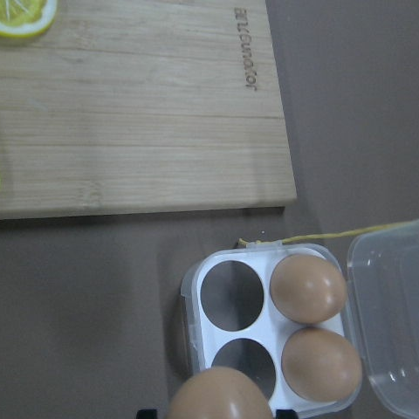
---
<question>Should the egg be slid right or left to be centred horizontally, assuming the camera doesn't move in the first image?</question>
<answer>Left</answer>
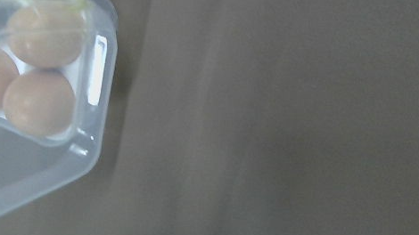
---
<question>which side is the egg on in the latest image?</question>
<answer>Left</answer>
